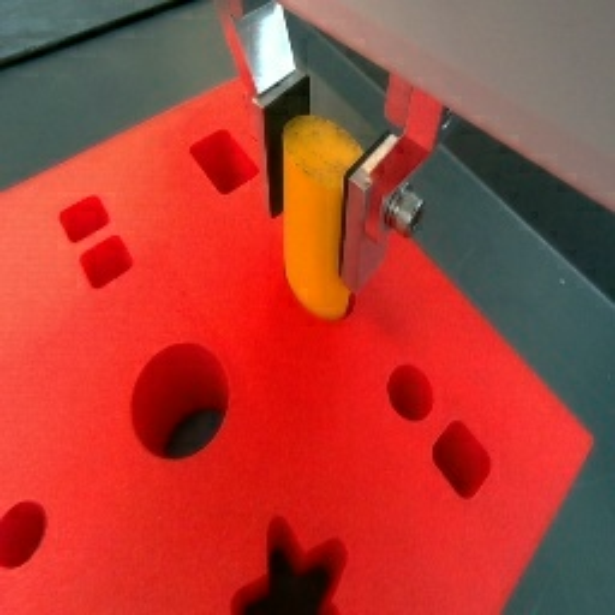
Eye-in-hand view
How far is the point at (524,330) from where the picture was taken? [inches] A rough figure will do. 9 inches
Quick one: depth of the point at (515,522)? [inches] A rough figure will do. 5 inches
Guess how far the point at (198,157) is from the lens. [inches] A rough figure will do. 8 inches
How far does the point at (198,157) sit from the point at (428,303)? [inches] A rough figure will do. 5 inches
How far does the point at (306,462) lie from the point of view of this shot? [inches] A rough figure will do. 5 inches
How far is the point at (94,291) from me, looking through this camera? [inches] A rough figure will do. 6 inches
